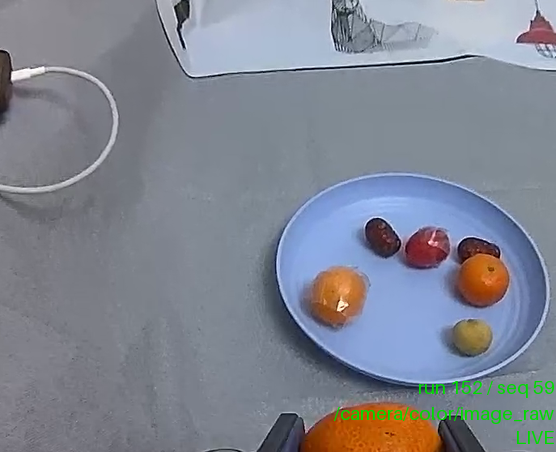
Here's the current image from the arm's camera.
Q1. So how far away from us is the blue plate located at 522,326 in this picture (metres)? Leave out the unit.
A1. 0.389

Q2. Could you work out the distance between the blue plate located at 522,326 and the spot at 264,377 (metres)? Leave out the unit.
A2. 0.181

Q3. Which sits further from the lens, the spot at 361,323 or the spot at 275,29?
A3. spot at 275,29

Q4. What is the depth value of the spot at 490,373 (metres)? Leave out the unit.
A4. 0.359

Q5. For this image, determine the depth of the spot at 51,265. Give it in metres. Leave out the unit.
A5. 0.332

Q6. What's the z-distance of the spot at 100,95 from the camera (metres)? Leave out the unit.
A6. 0.400

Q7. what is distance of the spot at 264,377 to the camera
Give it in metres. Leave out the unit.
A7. 0.378

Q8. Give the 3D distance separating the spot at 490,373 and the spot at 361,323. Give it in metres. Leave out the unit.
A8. 0.095

